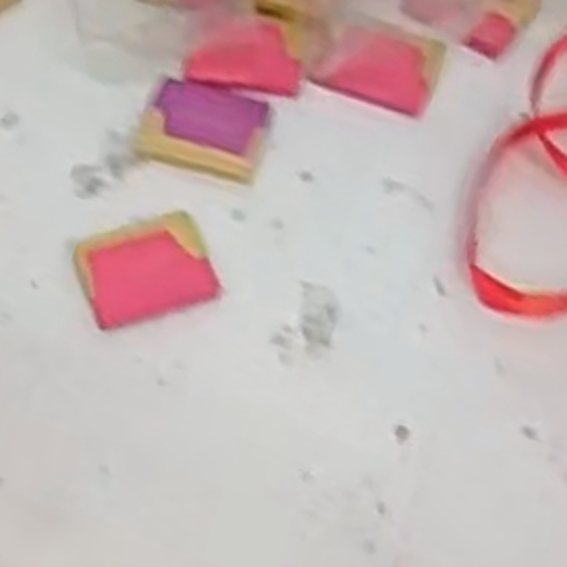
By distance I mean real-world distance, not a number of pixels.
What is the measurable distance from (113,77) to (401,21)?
10.2 centimetres

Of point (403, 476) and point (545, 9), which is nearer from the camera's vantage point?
point (403, 476)

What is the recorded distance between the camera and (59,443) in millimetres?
413

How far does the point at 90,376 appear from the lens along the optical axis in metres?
0.43

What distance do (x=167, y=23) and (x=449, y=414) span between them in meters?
0.17

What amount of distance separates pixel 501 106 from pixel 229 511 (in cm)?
17.7

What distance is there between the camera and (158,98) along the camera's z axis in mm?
476

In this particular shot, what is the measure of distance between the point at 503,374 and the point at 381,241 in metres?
0.06

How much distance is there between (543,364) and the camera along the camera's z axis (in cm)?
44.2

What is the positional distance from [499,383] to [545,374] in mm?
15

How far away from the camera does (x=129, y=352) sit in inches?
16.95

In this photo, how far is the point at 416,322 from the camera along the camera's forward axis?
44.7cm

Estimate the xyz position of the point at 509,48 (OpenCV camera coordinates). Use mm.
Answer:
(79, -82, 508)

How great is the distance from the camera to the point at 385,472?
41.8 cm

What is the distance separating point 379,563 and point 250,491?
1.64 inches

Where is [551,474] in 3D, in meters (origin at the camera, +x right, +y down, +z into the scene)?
(0.077, 0.056, 0.422)

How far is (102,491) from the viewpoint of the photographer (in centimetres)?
40.7

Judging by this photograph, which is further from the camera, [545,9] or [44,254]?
[545,9]

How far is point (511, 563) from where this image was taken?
1.331 ft

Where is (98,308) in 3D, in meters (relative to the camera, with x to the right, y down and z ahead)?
(-0.057, 0.008, 0.432)
